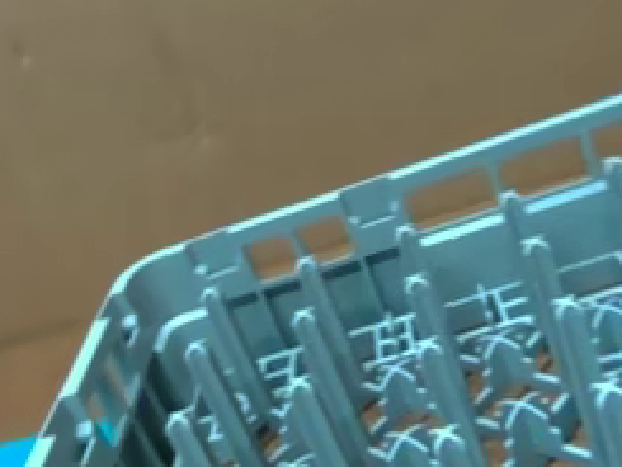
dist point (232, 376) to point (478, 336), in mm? The actual distance between point (232, 376) and point (478, 336) is close to 144 mm.
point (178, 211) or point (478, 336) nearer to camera Of point (178, 211) and point (478, 336), the one in front from the camera's view is point (478, 336).
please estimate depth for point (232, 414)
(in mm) The camera is separated from point (232, 414) by 398 mm.
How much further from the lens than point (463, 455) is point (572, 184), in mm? Along the optical axis, point (572, 184) is offset behind point (463, 455) by 186 mm.
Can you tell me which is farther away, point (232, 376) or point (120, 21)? Of point (232, 376) and point (120, 21), the more distant from the viewpoint is point (120, 21).
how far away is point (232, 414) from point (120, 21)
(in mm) The estimated distance from point (232, 414) to point (120, 21) is 325 mm.
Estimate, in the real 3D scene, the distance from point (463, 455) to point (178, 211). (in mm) The distance from point (463, 455) to point (178, 211) is 424 mm.
